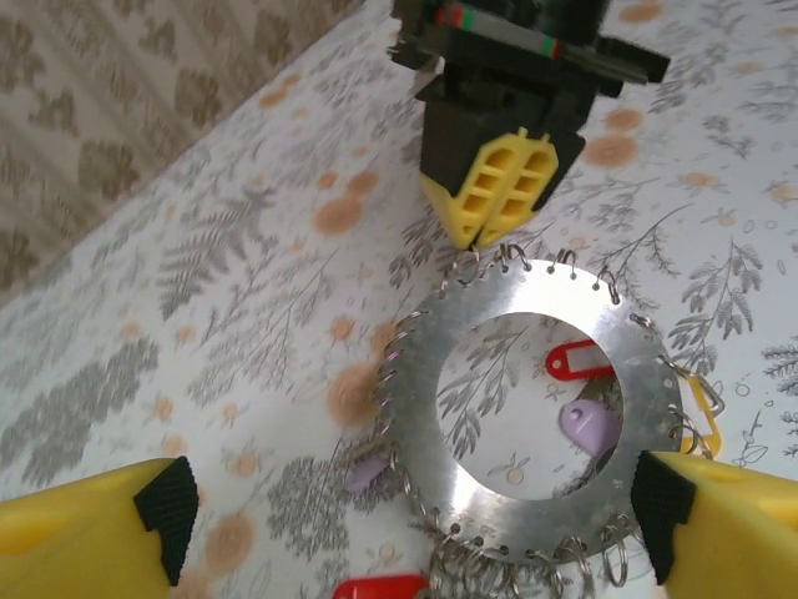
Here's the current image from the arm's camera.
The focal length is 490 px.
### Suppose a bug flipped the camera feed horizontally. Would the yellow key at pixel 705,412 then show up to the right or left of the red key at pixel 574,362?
left

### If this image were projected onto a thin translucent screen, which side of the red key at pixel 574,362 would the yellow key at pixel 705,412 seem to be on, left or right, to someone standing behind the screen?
left

